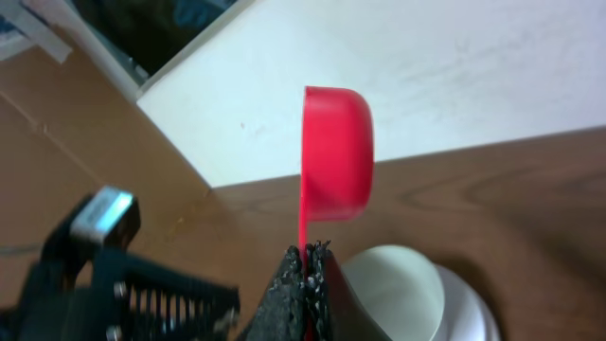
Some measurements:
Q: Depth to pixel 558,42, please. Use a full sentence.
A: The distance from the camera to pixel 558,42 is 35.3 centimeters.
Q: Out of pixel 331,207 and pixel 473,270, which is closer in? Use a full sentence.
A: Of the two, pixel 331,207 and pixel 473,270, the one nearest the camera is pixel 331,207.
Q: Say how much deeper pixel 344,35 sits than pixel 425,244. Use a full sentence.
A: The extra depth of pixel 344,35 over pixel 425,244 is 7.7 centimeters.
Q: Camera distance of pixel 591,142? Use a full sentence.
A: Pixel 591,142 has a depth from the camera of 37.5 centimeters.
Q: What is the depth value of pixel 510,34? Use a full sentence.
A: Judging by eye, pixel 510,34 is 36.9 centimeters from the camera.
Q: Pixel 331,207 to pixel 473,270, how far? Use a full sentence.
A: The segment joining pixel 331,207 and pixel 473,270 has a length of 30.8 centimeters.
